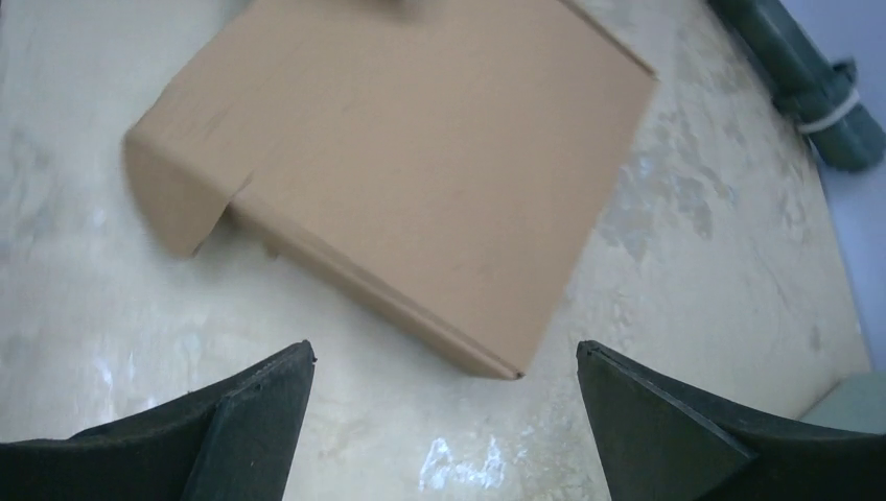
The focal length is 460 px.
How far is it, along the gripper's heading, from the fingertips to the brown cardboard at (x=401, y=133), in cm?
14.9

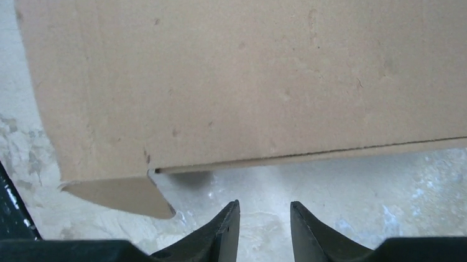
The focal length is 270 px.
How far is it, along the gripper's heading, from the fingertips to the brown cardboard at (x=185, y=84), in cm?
4.3

